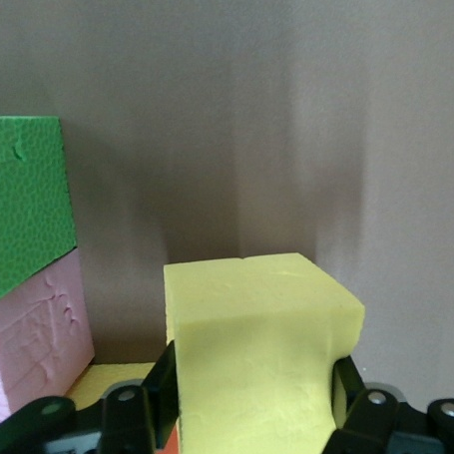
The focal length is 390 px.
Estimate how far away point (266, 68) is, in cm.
16.6
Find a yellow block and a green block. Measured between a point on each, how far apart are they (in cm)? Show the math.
Yellow block: at (262, 325), depth ≈ 12.1 cm
Green block: at (16, 216), depth ≈ 13.8 cm
Difference in the image plane ≈ 9.6 cm
Depth difference = 13.8 - 12.1 = 1.7 cm
Total distance = √(difference in the image plane² + depth difference²) = √(9.6² + 1.7²) = 9.7 cm
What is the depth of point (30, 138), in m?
0.147
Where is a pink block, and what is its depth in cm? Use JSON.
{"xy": [25, 342], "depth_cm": 14.5}
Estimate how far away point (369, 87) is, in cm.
16.9
